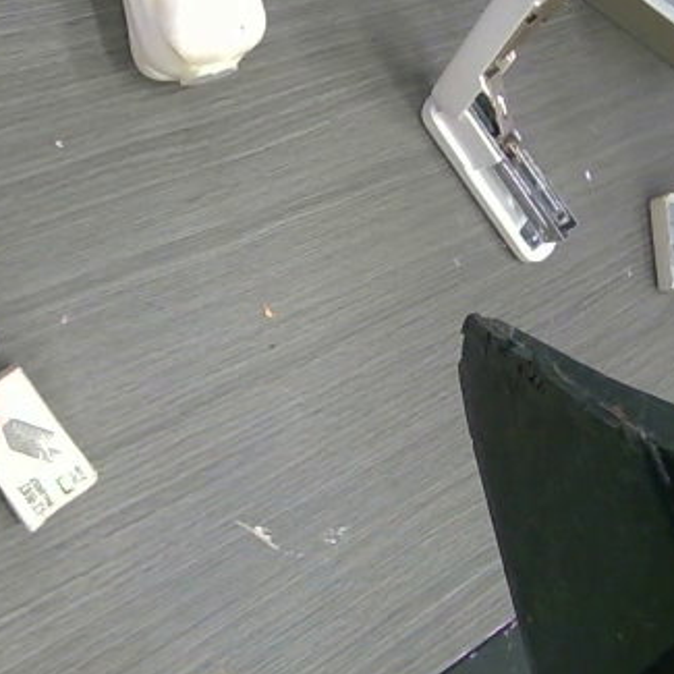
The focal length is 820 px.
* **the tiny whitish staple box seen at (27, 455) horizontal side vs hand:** left
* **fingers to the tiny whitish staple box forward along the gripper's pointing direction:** 1.9 inches
